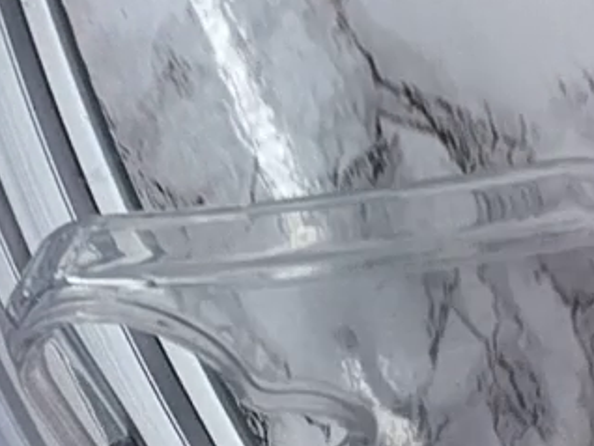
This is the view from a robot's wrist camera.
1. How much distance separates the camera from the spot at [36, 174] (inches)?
It's about 6.7 in away.
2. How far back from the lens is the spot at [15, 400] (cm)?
I'd say 19.1 cm.
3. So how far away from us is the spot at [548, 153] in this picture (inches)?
5.2 in, roughly.
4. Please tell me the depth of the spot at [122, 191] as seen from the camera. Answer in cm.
I'd say 16.4 cm.
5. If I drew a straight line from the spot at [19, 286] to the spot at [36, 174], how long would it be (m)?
I get 0.033 m.
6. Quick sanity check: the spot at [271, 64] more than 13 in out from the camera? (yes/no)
no
